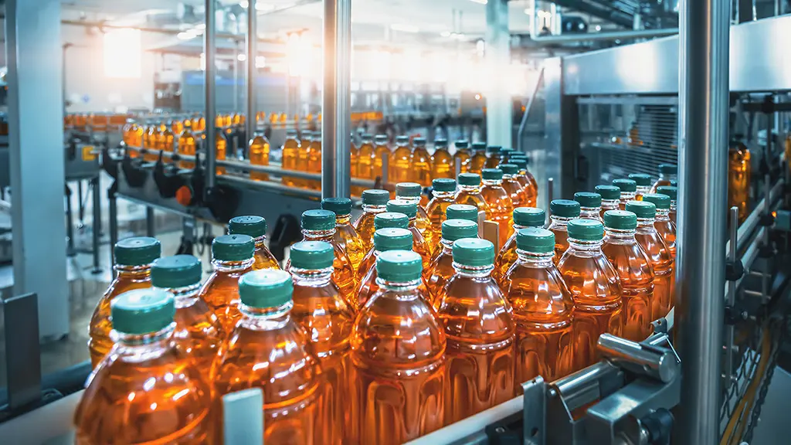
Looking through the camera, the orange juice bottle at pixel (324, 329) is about 77 centimetres away.
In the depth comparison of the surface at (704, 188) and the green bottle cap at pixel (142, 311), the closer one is the green bottle cap at pixel (142, 311).
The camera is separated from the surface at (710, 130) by 78 centimetres.
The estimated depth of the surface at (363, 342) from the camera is 76 centimetres.
